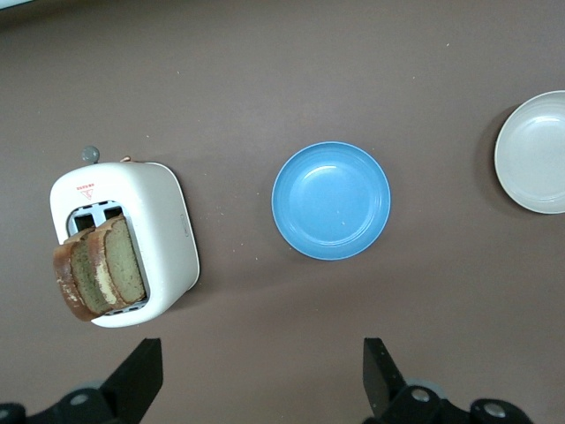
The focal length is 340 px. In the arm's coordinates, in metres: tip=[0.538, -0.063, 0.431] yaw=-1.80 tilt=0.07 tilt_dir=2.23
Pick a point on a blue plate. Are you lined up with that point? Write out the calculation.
Blue plate: at (330, 190)
Going straight down, the gripper lands at: (290, 216)
Offset right in the image ≈ 0.070 m
Offset up in the image ≈ 0.044 m
Image right, in the arm's axes = (cos(yaw), sin(yaw)) = (cos(-1.80), sin(-1.80)) = (-0.227, -0.974)
Image up, in the arm's axes = (-sin(yaw), cos(yaw)) = (0.974, -0.227)
Move = offset right × image right + offset up × image up = 0.070 × (-0.227, -0.974) + 0.044 × (0.974, -0.227) = (0.027, -0.078) m
New position = tip + move = (0.538, -0.063) + (0.027, -0.078) = (0.565, -0.141) m
Distance to move = √(0.027² + (-0.078)²) = 0.083 m
Lined up (within 0.02 m)? 0.083 ≥ 0.02, so no
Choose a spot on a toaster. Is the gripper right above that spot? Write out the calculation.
Toaster: at (142, 190)
Going straight down, the gripper lands at: (290, 216)
Offset right in the image ≈ -0.193 m
Offset up in the image ≈ 0.058 m
Image right, in the arm's axes = (cos(yaw), sin(yaw)) = (cos(-1.80), sin(-1.80)) = (-0.227, -0.974)
Image up, in the arm's axes = (-sin(yaw), cos(yaw)) = (0.974, -0.227)
Move = offset right × image right + offset up × image up = -0.193 × (-0.227, -0.974) + 0.058 × (0.974, -0.227) = (0.100, 0.175) m
New position = tip + move = (0.538, -0.063) + (0.100, 0.175) = (0.638, 0.112) m
Distance to move = √(0.100² + 0.175²) = 0.202 m
Lined up (within 0.02 m)? 0.202 ≥ 0.02, so no
